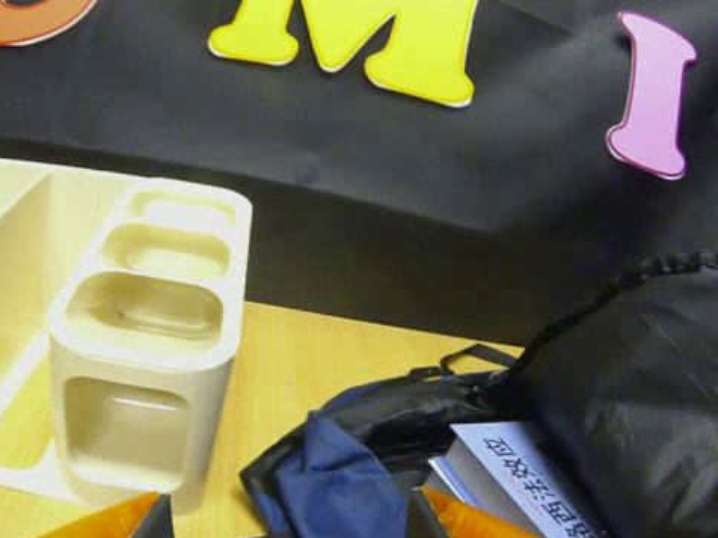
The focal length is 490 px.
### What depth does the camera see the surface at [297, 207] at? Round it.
approximately 0.59 m

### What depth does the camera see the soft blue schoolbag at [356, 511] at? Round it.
approximately 0.26 m

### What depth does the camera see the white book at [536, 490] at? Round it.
approximately 0.26 m

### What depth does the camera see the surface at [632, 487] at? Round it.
approximately 0.22 m

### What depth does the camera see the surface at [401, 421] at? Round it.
approximately 0.32 m

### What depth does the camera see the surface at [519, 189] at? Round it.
approximately 0.62 m

